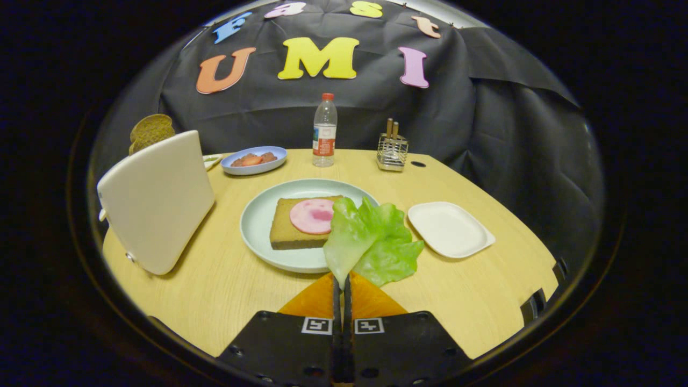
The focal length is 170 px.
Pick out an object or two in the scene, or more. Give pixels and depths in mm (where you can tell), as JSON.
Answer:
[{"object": "toaster", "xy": [156, 202]}, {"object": "bottle", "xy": [324, 130], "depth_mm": 405}, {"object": "brown slice", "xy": [151, 130]}, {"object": "wire holder", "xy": [391, 151]}, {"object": "wooden table", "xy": [214, 300]}, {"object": "blue dish", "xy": [253, 160], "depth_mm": 409}]

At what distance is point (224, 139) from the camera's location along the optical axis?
0.599 metres

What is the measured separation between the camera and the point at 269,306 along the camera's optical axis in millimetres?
119

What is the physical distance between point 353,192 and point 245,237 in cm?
19.3

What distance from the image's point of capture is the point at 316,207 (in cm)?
24.3

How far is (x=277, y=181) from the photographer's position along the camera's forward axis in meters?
0.369

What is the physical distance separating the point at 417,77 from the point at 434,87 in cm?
11.0

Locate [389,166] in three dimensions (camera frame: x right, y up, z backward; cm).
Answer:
(11.2, 9.6, -46.3)

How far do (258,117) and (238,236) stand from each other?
2.148 ft

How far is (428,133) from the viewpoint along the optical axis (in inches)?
31.23

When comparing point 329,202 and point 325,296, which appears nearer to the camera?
point 325,296

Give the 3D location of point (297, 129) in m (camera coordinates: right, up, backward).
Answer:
(-0.223, 0.334, -0.678)

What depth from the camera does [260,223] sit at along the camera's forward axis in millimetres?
223

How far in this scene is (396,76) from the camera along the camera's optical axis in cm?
61.1

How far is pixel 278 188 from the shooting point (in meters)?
0.286

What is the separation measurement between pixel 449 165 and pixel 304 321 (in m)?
1.078

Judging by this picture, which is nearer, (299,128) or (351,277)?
(351,277)

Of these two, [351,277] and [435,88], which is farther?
[435,88]
